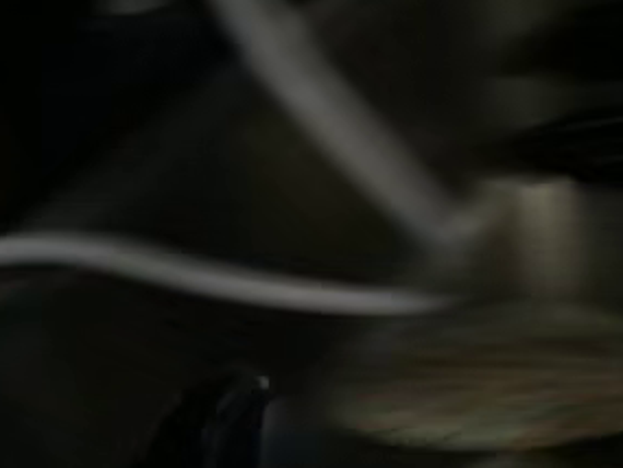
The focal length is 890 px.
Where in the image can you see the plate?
(501,383)

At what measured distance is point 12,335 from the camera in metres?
0.357

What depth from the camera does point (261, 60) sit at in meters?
0.326

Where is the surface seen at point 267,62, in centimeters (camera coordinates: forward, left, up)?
(32.3, 1.5, 6.2)

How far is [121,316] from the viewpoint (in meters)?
0.387

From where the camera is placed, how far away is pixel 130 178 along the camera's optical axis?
41.3 cm

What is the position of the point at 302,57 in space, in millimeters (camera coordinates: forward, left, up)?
(325, 3, 64)

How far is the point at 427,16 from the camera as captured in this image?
539 mm

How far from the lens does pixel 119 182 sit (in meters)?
0.409

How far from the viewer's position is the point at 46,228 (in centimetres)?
38.5

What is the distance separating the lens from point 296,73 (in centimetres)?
32.3
